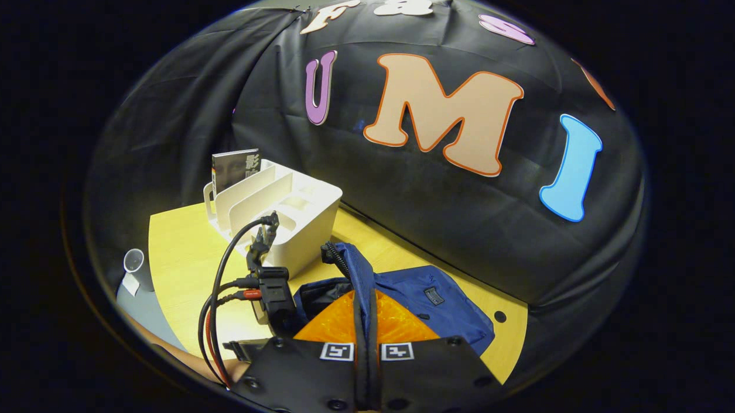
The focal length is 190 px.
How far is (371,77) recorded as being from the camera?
39.4 centimetres

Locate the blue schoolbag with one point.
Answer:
(443, 305)

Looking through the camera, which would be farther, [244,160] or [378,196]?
[378,196]

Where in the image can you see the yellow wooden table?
[185,253]

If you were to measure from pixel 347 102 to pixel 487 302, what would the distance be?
2.737 ft

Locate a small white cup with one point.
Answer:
[133,261]

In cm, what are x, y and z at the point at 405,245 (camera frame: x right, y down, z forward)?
(13.4, 15.7, 63.6)

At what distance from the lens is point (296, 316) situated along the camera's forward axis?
0.160m

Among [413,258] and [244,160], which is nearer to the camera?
[244,160]

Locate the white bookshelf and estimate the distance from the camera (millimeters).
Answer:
(285, 209), 383 millimeters

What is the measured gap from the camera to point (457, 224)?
49.9 cm

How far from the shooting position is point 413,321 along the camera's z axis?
0.291ft

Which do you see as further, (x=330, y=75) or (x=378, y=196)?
(x=378, y=196)

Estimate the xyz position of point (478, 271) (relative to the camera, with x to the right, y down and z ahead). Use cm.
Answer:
(37.4, 24.6, 51.7)

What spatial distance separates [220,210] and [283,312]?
0.399 metres

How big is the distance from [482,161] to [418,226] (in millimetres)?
298

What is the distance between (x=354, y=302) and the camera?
0.114 meters

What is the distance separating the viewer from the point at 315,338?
2.77 inches

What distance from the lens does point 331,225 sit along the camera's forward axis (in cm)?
48.0

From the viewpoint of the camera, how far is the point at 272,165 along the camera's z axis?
0.512 meters

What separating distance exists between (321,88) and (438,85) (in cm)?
34.1
